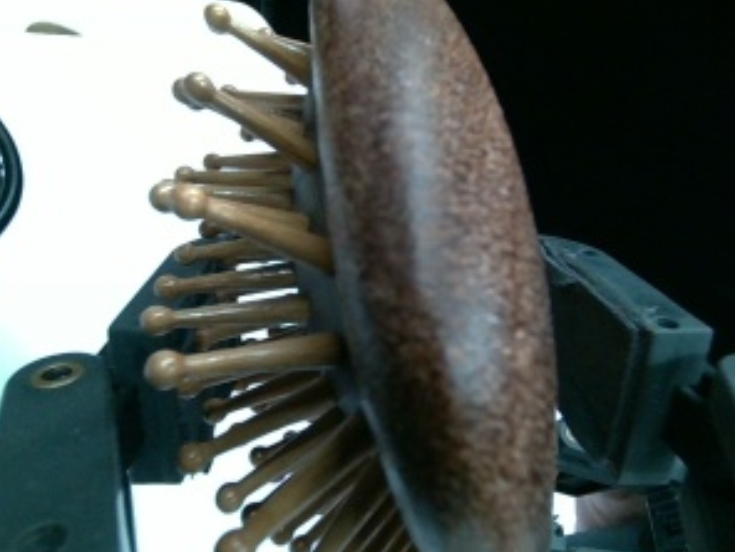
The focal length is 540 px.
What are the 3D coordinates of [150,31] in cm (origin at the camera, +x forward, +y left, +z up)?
(42.8, 17.6, 19.8)

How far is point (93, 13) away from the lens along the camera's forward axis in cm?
40.8

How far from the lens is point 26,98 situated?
30.7 cm

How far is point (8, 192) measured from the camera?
0.556ft

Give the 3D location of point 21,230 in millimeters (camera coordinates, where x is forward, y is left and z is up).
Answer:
(266, 176, 23)

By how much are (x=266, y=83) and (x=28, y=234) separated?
26.9cm

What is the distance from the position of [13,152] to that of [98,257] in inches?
4.61

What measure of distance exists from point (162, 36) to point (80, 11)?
0.201 ft

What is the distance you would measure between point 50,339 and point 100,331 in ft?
0.076

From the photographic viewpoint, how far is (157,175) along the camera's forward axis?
34.1cm

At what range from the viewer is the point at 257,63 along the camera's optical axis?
480mm

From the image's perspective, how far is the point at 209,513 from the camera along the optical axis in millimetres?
256

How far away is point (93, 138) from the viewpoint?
32.4 centimetres

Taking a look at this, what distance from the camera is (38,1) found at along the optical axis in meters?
0.380

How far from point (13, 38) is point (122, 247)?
155mm

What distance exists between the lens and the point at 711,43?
33.54 inches

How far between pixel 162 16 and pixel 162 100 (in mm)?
131

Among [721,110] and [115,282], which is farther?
[721,110]

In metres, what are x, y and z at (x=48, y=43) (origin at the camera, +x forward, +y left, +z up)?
(0.339, 0.206, 0.150)
